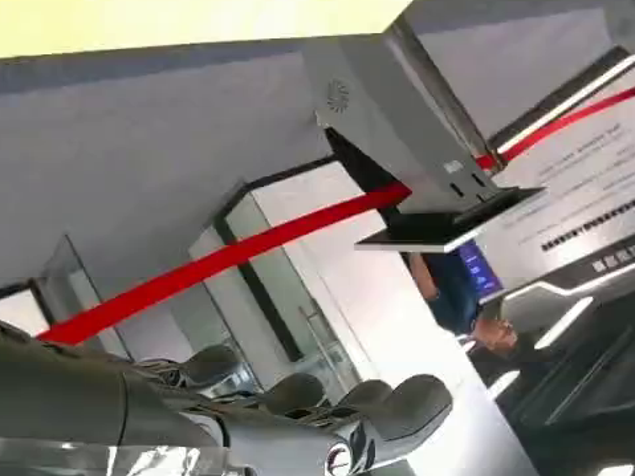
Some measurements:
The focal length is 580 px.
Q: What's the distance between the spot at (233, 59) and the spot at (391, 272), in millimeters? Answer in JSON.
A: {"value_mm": 2123}
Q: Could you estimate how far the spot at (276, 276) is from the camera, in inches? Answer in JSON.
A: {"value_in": 149.9}
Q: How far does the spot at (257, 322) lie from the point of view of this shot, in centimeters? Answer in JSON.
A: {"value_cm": 413.8}
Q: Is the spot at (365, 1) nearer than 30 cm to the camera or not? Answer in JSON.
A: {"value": false}
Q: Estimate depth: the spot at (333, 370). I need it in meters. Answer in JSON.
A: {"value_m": 3.646}
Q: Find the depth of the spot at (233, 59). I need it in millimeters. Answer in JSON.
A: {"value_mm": 2349}
